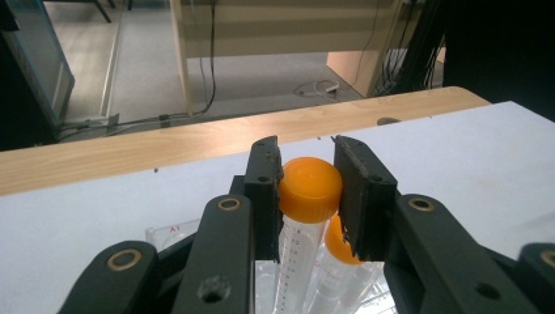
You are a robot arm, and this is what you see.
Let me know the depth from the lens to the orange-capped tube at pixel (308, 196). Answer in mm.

It's roughly 92 millimeters from the lens.

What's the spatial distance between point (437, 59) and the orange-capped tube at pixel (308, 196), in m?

1.678 meters or so.

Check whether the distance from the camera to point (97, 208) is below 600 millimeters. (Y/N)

Y.

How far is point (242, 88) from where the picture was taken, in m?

It's 1.899 meters away.

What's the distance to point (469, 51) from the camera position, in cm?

119.1 centimeters or so.

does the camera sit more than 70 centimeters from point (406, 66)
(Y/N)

Y.

